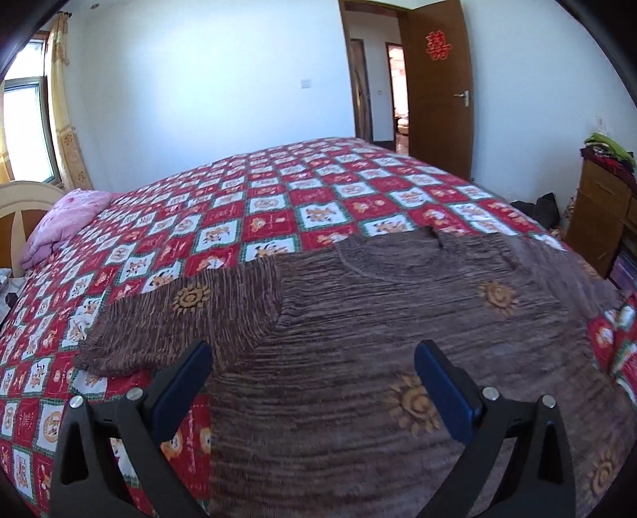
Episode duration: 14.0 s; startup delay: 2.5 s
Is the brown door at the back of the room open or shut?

Open

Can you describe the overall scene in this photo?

A brownish-grey long-sleeved top with sunflower-like motifs is spread out on a bed with a red and white patterned cover, with two dark gripper jaws in the foreground. The bedroom has pale walls, a curtained window on the left and a brown door at the back. A wooden cabinet with a pile of fabric on top stands on the right.

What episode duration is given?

The episode duration is 14.0 s.

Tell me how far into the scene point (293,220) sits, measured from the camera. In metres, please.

0.420 metres

